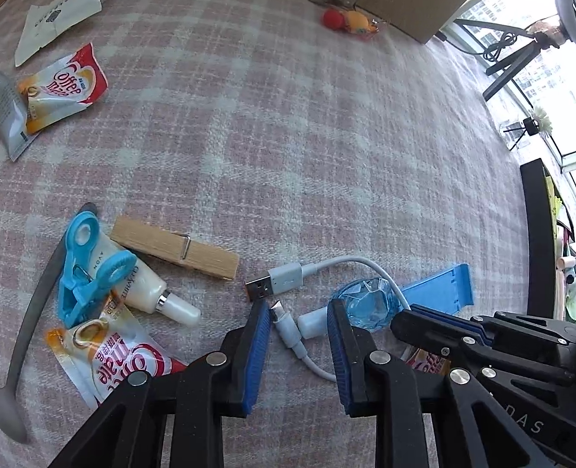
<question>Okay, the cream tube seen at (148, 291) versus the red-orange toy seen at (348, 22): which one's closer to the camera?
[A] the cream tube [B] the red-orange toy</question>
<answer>[A] the cream tube</answer>
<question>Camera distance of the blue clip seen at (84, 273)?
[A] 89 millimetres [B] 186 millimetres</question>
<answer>[A] 89 millimetres</answer>
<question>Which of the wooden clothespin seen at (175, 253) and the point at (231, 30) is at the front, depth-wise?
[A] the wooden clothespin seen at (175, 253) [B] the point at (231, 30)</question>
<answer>[A] the wooden clothespin seen at (175, 253)</answer>
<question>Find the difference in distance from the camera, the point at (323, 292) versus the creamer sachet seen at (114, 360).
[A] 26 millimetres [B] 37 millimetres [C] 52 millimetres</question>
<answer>[C] 52 millimetres</answer>
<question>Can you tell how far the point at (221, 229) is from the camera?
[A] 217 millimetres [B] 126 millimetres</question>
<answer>[B] 126 millimetres</answer>
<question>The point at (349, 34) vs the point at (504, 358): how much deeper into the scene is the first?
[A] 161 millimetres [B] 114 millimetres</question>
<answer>[B] 114 millimetres</answer>
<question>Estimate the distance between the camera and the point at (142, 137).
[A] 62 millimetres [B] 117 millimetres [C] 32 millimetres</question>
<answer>[B] 117 millimetres</answer>
